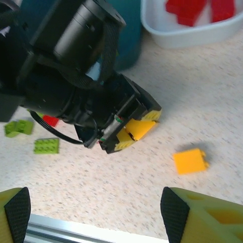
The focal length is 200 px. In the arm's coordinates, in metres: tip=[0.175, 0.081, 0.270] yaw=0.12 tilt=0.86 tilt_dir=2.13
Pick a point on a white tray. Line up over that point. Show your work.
White tray: at (182, 38)
Where the gripper would land: (167, 187)
Error right in the image ~ 0.056 m
Error up in the image ~ 0.228 m
Image right, in the arm's axes = (cos(yaw), sin(yaw)) = (cos(0.12), sin(0.12)) = (0.993, 0.120)
Image up, in the arm's axes = (-sin(yaw), cos(yaw)) = (-0.120, 0.993)
Move = error right * image right + error up * image up = 0.056 * (0.993, 0.120) + 0.228 * (-0.120, 0.993) = (0.028, 0.233) m
New position = tip + move = (0.175, 0.081) + (0.028, 0.233) = (0.203, 0.314) m
Distance to move = sqrt(0.028**2 + 0.233**2) = 0.235 m
Lined up to begin with (within 0.02 m)? 0.235 >= 0.02, so no
